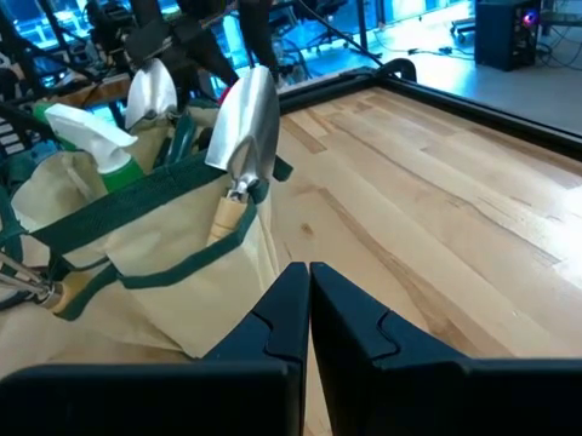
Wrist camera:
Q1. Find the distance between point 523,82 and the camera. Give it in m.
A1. about 2.929 metres

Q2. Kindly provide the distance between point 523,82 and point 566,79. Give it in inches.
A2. about 10.5 inches

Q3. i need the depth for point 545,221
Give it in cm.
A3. about 33.8 centimetres

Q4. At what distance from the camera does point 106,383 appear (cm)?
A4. about 3.3 centimetres

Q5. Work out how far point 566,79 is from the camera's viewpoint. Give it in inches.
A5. about 111.3 inches

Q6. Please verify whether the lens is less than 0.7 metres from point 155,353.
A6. yep

